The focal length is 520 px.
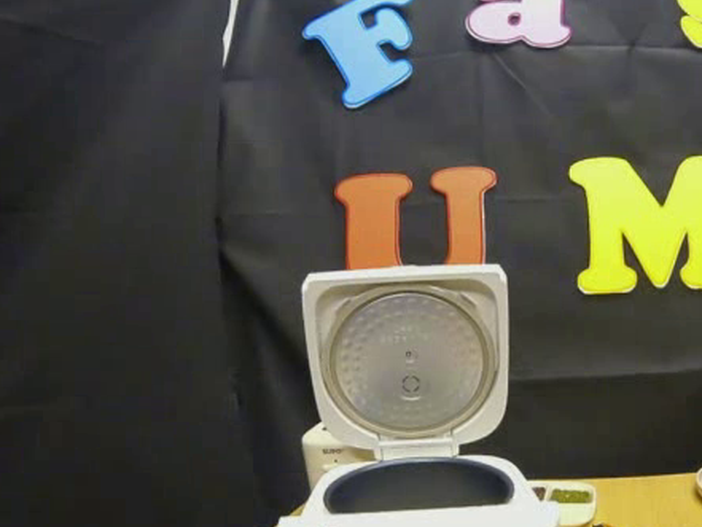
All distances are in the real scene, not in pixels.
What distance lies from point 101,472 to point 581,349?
945 millimetres

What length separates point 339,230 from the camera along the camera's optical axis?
3.490ft

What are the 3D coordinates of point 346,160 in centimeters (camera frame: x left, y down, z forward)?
(1.8, -25.3, 108.6)

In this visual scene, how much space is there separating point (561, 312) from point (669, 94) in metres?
0.581

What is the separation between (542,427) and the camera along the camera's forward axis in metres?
0.866

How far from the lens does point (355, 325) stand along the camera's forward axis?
610 millimetres

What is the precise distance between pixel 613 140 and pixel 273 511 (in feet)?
3.866

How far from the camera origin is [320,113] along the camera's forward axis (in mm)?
1124

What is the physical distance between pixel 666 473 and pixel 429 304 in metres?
0.670

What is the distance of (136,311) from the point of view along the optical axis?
3.023 ft

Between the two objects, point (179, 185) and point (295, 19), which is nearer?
point (179, 185)

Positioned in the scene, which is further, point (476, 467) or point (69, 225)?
point (69, 225)

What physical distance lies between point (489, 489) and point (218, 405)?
0.674m

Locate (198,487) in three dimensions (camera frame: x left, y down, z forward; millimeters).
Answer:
(343, 501, 927)

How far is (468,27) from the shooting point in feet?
3.394

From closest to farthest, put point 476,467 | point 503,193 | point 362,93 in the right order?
point 476,467, point 503,193, point 362,93

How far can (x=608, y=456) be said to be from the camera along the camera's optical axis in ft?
2.672

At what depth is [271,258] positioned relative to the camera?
1.085m

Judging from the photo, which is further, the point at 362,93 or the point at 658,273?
the point at 362,93

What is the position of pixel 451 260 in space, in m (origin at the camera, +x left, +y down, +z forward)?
(-0.194, -0.008, 0.977)

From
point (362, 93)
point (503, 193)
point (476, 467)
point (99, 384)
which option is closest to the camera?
point (476, 467)

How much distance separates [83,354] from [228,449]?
1.296 feet

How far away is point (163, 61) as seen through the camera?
1.018 meters
